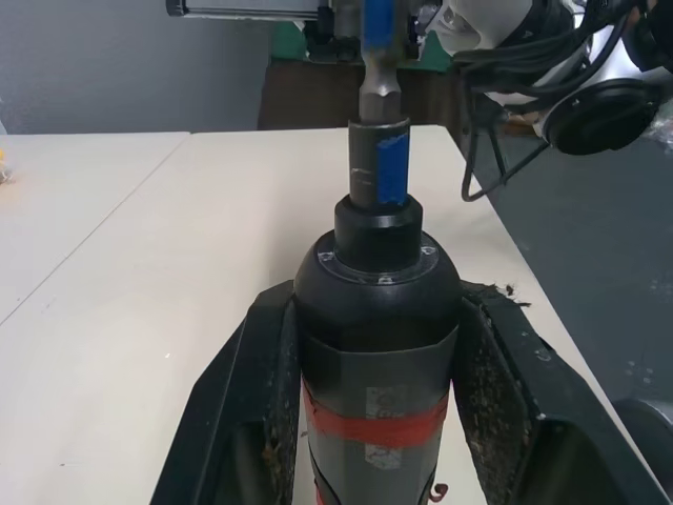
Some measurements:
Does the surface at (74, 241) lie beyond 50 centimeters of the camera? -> no
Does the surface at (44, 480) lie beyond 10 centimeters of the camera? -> yes
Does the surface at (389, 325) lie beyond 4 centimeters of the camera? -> yes
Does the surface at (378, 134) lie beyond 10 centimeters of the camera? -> no
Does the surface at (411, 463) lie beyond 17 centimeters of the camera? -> no
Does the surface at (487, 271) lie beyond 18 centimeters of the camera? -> yes
